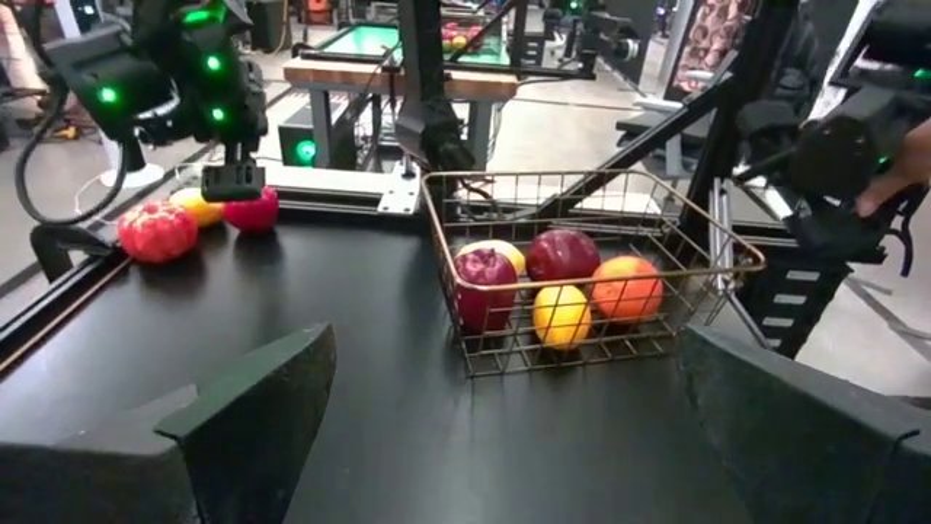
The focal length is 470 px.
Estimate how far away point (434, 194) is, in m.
0.631
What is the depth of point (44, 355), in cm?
42.1
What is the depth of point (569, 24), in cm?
189.1
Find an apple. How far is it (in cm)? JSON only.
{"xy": [563, 256], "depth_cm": 50.1}
